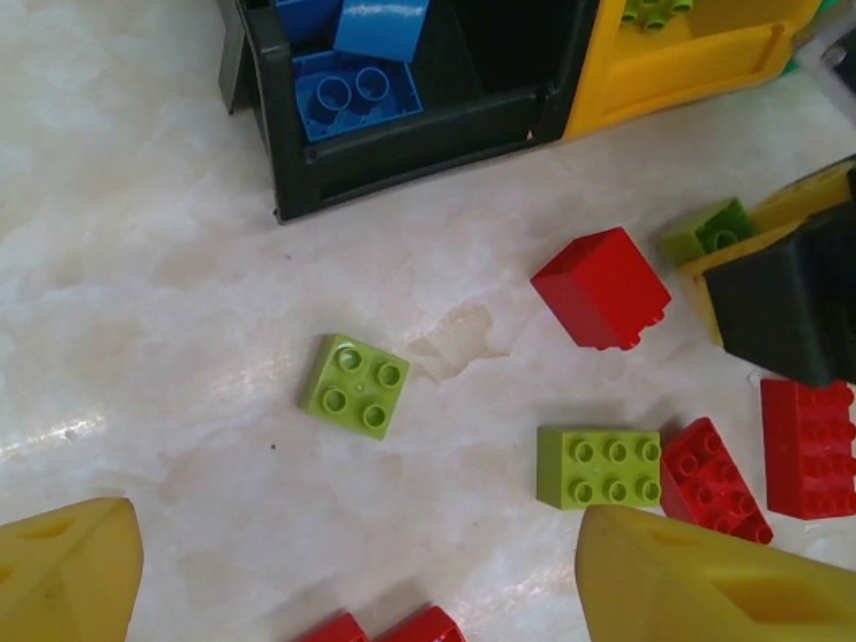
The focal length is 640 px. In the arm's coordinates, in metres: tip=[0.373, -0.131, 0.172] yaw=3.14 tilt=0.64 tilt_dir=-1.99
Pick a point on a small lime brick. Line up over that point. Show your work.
Small lime brick: pixel (355, 385)
Where the gripper would land: (238, 440)
Gap right in the image ≈ 0.041 m
Gap up in the image ≈ 0.021 m
Image right, in the arm's axes = (cos(yaw), sin(yaw)) = (cos(3.14), sin(3.14)) = (-1.000, 0.002)
Image up, in the arm's axes = (-sin(yaw), cos(yaw)) = (-0.002, -1.000)
Move = gap right × image right + gap up × image up = 0.041 × (-1.000, 0.002) + 0.021 × (-0.002, -1.000) = (-0.041, -0.021) m
Goal = tip + move = (0.373, -0.131) + (-0.041, -0.021) = (0.332, -0.152) m
Distance to move = √((-0.041)² + (-0.021)²) = 0.046 m
Already lined up (within 0.02 m)? 0.046 ≥ 0.02, so no
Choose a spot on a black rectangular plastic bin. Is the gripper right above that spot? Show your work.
Black rectangular plastic bin: pixel (503, 44)
Where the gripper would land: (238, 440)
Gap right in the image ≈ 0.097 m
Gap up in the image ≈ 0.156 m
Image right, in the arm's axes = (cos(yaw), sin(yaw)) = (cos(3.14), sin(3.14)) = (-1.000, 0.002)
Image up, in the arm's axes = (-sin(yaw), cos(yaw)) = (-0.002, -1.000)
Move = gap right × image right + gap up × image up = 0.097 × (-1.000, 0.002) + 0.156 × (-0.002, -1.000) = (-0.097, -0.156) m
Goal = tip + move = (0.373, -0.131) + (-0.097, -0.156) = (0.276, -0.287) m
Distance to move = √((-0.097)² + (-0.156)²) = 0.184 m
Lined up (within 0.02 m)? 0.184 ≥ 0.02, so no
